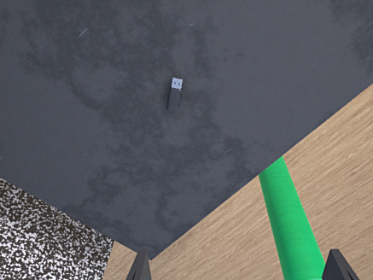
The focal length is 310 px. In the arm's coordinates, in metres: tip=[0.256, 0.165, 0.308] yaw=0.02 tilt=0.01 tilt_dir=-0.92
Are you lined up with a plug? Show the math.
Plug: at (174, 95)
Where the gripper would land: (214, 50)
Offset right in the image ≈ -0.049 m
Offset up in the image ≈ -0.050 m
Image right, in the arm's axes = (cos(yaw), sin(yaw)) = (cos(0.02), sin(0.02)) = (1.000, 0.020)
Image up, in the arm's axes = (-sin(yaw), cos(yaw)) = (-0.020, 1.000)
Move = offset right · image right + offset up · image up = -0.049 · (1.000, 0.020) + (-0.050) · (-0.020, 1.000) = (-0.048, -0.051) m
Target = tip + move = (0.256, 0.165) + (-0.048, -0.051) = (0.208, 0.114) m
Length of the move = √((-0.048)² + (-0.051)²) = 0.070 m
Lined up (within 0.02 m)? 0.070 ≥ 0.02, so no
